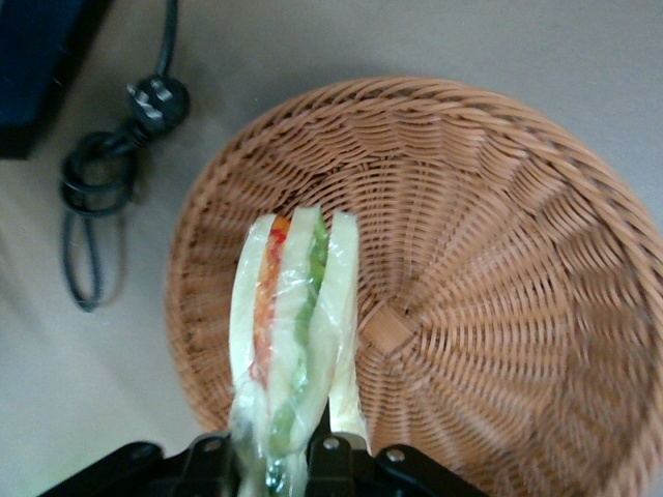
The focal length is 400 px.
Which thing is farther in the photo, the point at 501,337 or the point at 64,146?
the point at 64,146

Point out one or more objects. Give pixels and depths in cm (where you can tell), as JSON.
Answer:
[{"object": "basket", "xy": [497, 281], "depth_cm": 23.9}, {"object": "black cable", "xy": [98, 197]}]

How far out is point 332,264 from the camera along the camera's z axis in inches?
5.83

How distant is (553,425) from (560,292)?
0.08 m

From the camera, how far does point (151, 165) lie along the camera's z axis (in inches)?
12.47

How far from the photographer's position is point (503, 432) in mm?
256

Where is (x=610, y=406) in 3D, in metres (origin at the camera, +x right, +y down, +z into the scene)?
(0.145, 0.080, 0.210)

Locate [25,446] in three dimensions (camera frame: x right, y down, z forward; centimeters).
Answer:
(-35.1, 21.9, 45.5)

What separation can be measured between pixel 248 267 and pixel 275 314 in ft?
0.08

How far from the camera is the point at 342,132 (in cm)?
22.6

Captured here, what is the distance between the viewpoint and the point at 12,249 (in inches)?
15.44

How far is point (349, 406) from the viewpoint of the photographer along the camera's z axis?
157mm

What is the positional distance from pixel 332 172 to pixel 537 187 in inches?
4.76

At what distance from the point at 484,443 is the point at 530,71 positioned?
0.750 ft

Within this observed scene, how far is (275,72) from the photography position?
26.8cm

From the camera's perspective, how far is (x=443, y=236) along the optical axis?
244 mm

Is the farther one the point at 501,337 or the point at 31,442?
the point at 31,442

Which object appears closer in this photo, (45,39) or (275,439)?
(275,439)
